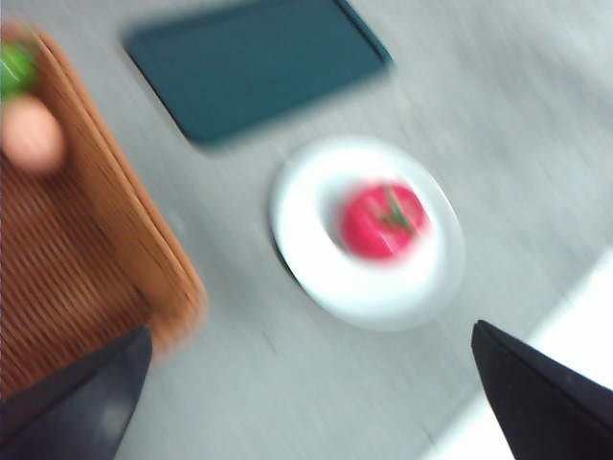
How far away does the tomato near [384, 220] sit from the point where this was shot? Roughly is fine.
37 cm
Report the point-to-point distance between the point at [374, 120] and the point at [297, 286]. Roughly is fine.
22 cm
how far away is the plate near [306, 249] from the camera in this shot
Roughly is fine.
40 cm
